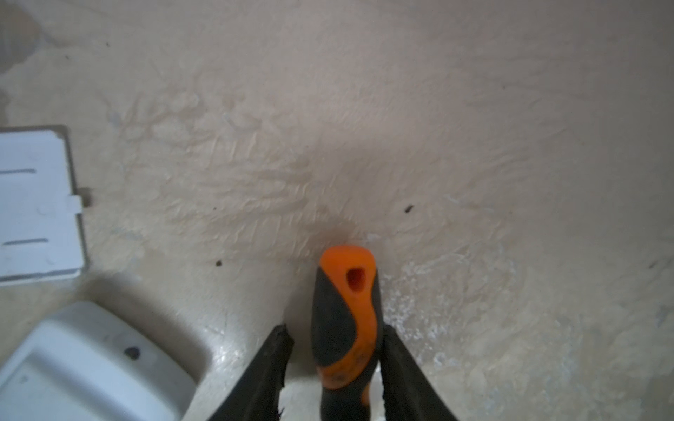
Operator: How big a vertical shift, in the tool frame, aims the gripper at the orange-handled screwdriver located at (x=347, y=322)? Give it in centimetres. Use signs: + is up.
Robot: 2.3
